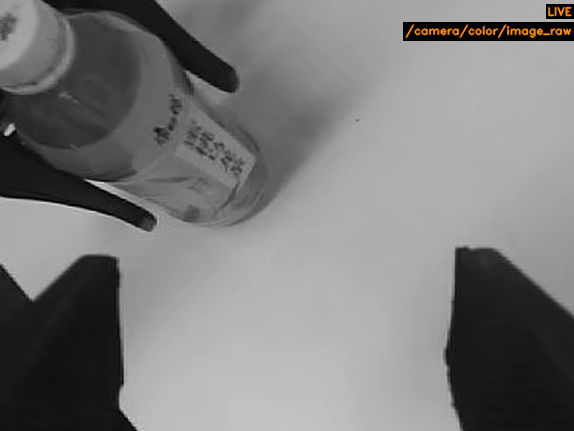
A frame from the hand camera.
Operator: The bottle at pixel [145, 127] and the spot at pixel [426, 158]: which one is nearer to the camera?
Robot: bottle at pixel [145, 127]
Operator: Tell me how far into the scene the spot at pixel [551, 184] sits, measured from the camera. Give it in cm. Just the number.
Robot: 38.9
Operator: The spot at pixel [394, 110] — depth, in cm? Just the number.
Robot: 41.7
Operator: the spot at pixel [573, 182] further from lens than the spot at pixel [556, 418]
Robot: yes
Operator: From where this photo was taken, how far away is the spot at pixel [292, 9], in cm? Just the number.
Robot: 44.4
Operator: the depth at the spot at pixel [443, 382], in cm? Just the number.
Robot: 38.2
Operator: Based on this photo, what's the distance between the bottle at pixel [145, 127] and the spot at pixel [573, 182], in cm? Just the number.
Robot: 23.2
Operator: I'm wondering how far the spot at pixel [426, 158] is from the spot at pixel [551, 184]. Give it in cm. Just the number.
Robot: 6.6
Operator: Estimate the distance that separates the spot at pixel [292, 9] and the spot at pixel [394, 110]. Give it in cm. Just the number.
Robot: 9.1
